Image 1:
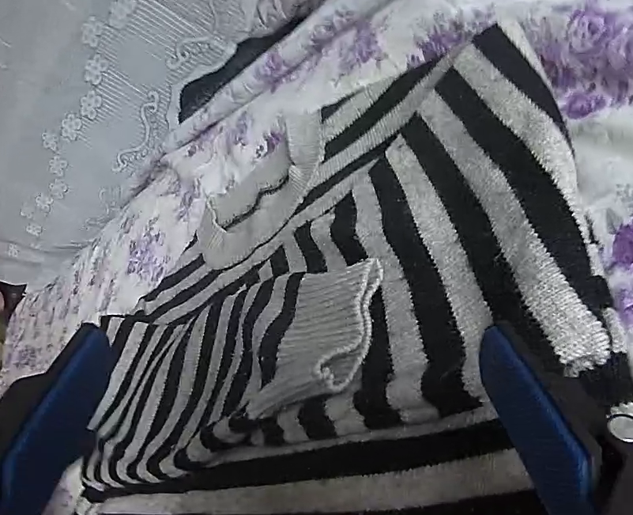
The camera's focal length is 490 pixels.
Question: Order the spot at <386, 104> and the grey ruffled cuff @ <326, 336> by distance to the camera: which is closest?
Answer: The grey ruffled cuff @ <326, 336>

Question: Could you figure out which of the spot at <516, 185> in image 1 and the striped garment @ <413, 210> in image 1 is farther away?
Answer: The striped garment @ <413, 210> in image 1

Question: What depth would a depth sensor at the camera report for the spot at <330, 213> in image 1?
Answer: ~25.9 centimeters

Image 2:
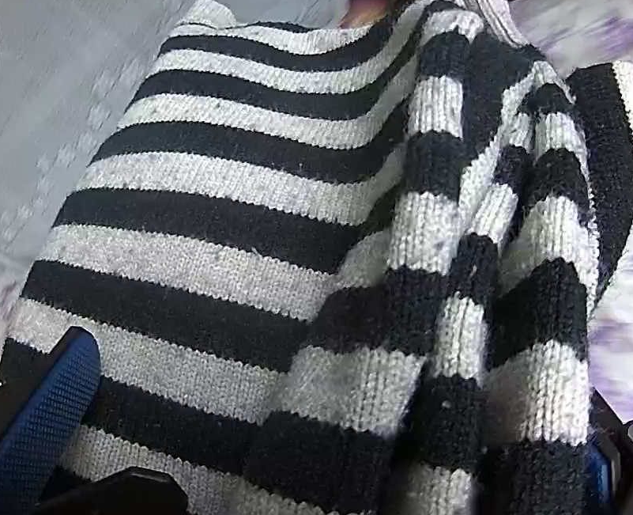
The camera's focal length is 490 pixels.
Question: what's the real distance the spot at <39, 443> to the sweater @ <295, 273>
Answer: ~7.2 centimeters

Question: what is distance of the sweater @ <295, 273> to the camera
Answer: ~12.1 centimeters

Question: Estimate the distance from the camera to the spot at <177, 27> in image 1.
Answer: ~54.6 centimeters

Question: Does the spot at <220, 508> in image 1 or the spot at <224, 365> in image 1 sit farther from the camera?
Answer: The spot at <224, 365> in image 1

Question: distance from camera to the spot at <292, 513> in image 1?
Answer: ~17.5 centimeters

